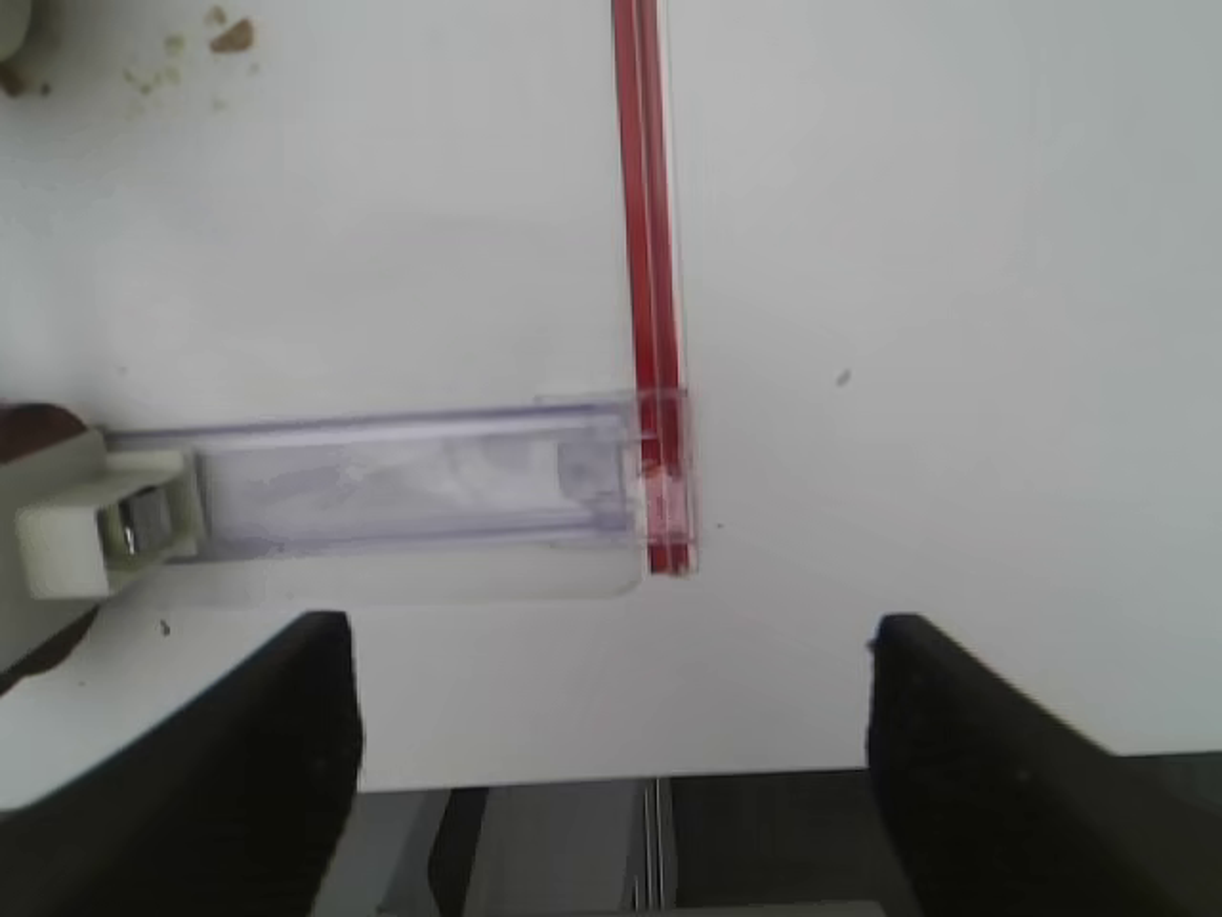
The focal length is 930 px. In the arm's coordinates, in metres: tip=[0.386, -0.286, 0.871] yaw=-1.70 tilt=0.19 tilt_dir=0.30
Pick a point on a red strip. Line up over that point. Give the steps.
Red strip: pixel (638, 52)
Spot straight below the gripper: (647, 473)
Gap right in the picture ≈ -0.004 m
Gap up in the picture ≈ 0.096 m
Picture right, in the arm's axes = (cos(yaw), sin(yaw)) = (cos(-1.70), sin(-1.70)) = (-0.129, -0.992)
Picture up, in the arm's axes = (-sin(yaw), cos(yaw)) = (0.992, -0.129)
Move = gap right × picture right + gap up × picture up = -0.004 × (-0.129, -0.992) + 0.096 × (0.992, -0.129) = (0.096, -0.008) m
Goal = tip + move = (0.386, -0.286) + (0.096, -0.008) = (0.482, -0.294) m
Distance to move = √(0.096² + (-0.008)²) = 0.096 m
Lined up to begin with (within 0.02 m)? 0.096 ≥ 0.02, so no
